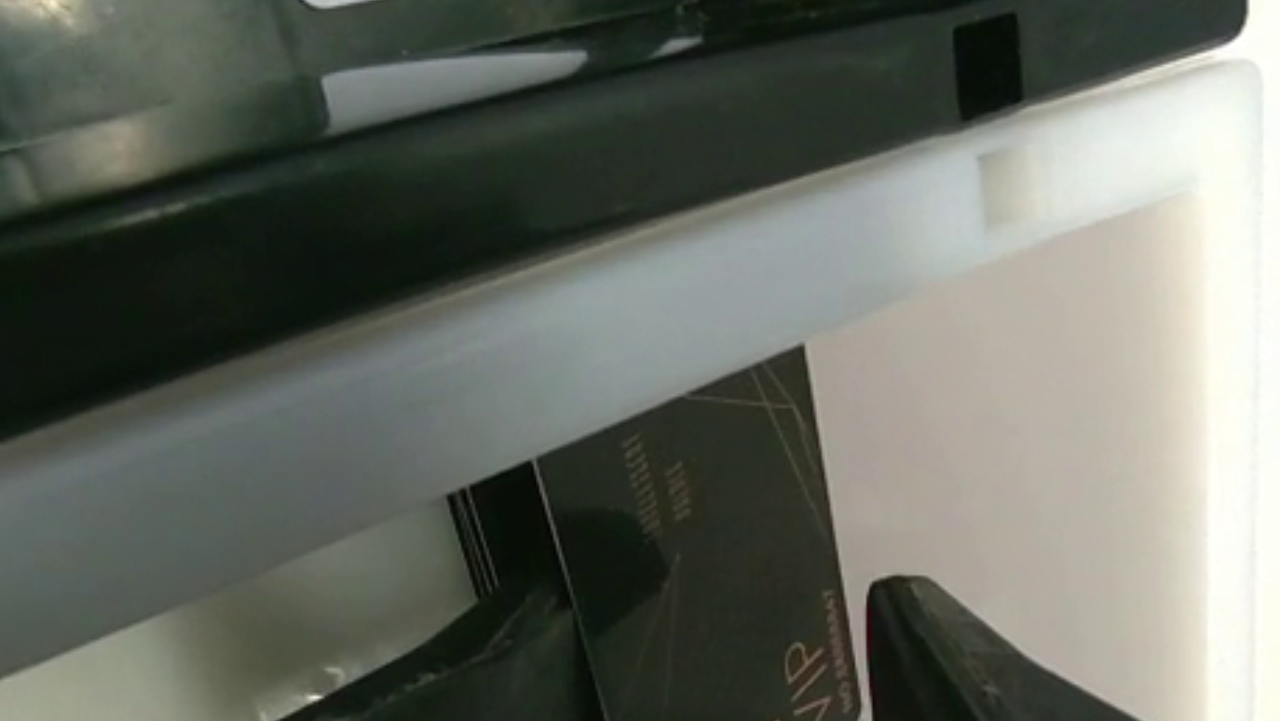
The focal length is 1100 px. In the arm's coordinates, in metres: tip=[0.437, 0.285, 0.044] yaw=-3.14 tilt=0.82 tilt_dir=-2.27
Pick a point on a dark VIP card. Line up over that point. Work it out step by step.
Dark VIP card: at (722, 669)
Where the gripper would land: (709, 582)
Offset right in the image ≈ 0.003 m
Offset up in the image ≈ -0.015 m
Image right, in the arm's axes = (cos(yaw), sin(yaw)) = (cos(-3.14), sin(-3.14)) = (-1.000, -0.002)
Image up, in the arm's axes = (-sin(yaw), cos(yaw)) = (0.002, -1.000)
Move = offset right × image right + offset up × image up = 0.003 × (-1.000, -0.002) + (-0.015) × (0.002, -1.000) = (-0.003, 0.015) m
New position = tip + move = (0.437, 0.285) + (-0.003, 0.015) = (0.434, 0.300) m
Distance to move = √((-0.003)² + 0.015²) = 0.015 m
Lined up before moving (within 0.02 m)? 0.015 < 0.02, so yes
